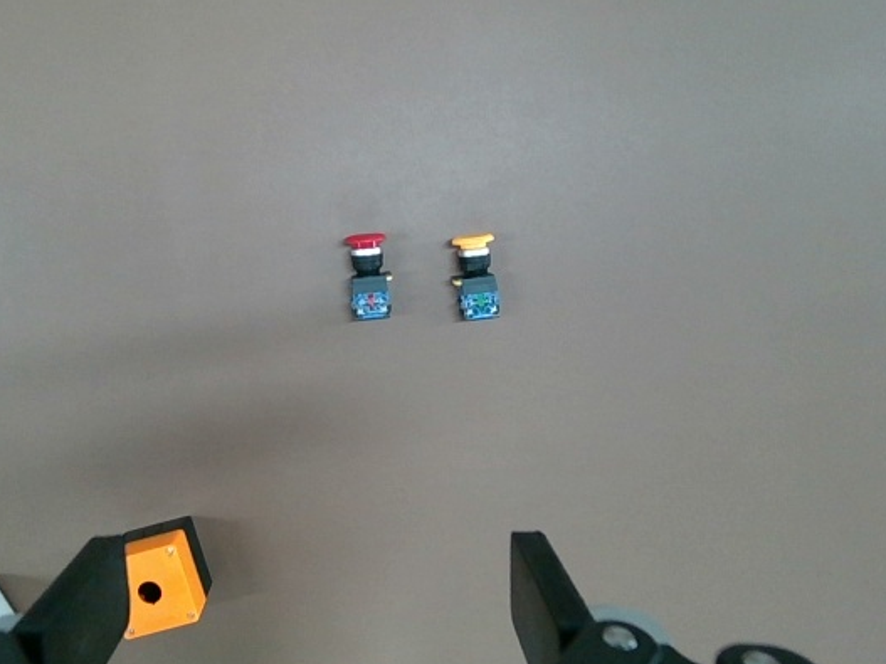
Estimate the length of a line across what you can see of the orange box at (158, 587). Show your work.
Real size ≈ 8.5 cm
Edges: (145, 538), (169, 629)
Size in pixels = √((169 - 145)² + (629 - 538)²) = 94 px
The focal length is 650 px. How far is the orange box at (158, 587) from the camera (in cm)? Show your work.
Distance = focal length × real size / size in pixels = 650 × 8.5 / 94 = 58.8 cm
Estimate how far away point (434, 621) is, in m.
0.66
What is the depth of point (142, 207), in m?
0.61
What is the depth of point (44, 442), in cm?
63.4
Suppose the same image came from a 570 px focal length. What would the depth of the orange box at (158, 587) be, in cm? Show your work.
Distance = focal length × real size / size in pixels = 570 × 8.5 / 94 = 51.5 cm
